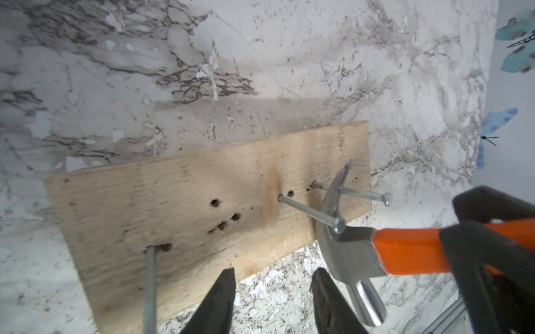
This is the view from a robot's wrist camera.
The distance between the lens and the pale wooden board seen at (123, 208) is 7.7 centimeters.
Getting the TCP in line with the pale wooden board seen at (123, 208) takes 6.1 centimeters to the left and 4.0 centimeters up.
